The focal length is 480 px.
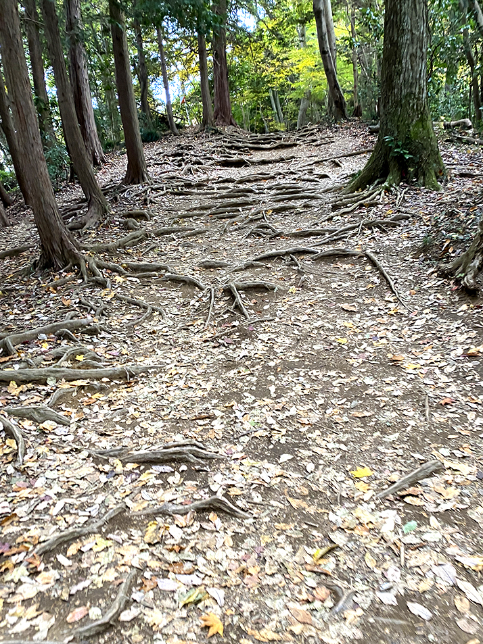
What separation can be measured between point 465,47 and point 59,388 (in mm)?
12033

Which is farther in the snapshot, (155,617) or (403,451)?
(403,451)

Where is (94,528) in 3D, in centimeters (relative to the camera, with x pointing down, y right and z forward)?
(139, -99, 320)

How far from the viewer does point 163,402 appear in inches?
189

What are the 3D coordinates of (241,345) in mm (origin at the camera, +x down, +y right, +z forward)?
(290, -3, 5780)

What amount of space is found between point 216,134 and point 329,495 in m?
17.9

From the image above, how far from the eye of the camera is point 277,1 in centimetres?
2016

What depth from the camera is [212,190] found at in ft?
39.6

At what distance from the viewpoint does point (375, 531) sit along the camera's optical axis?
310cm

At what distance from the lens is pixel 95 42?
43.4 ft

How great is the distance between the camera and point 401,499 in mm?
3305

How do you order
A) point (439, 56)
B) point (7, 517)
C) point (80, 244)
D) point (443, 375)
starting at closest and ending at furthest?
point (7, 517) → point (443, 375) → point (80, 244) → point (439, 56)

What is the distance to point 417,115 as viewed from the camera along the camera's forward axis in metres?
8.44

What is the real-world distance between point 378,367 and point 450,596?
2610mm

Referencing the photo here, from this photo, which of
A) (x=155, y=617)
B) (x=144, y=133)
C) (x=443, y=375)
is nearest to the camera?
(x=155, y=617)

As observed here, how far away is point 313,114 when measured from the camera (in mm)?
31682

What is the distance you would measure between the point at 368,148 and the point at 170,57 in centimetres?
1457

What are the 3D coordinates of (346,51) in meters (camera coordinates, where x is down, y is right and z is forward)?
(-11.55, 4.50, 20.78)

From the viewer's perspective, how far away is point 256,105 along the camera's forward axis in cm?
3076

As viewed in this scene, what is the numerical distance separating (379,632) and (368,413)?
207 centimetres

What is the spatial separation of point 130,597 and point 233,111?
33.7 m

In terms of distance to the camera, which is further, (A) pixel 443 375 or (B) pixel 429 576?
(A) pixel 443 375

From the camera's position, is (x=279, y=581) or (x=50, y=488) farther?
(x=50, y=488)
